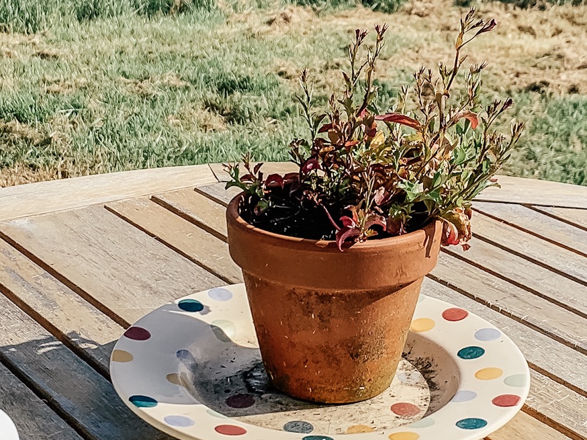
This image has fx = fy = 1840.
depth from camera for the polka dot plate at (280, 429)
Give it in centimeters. 83.8 cm.
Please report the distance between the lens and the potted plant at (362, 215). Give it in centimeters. 84.4 cm.
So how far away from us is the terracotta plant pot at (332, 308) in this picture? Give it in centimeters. 84.3 cm.
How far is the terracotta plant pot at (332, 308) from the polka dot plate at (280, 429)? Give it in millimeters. 60 mm.
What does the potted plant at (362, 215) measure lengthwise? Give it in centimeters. 19.8 cm.
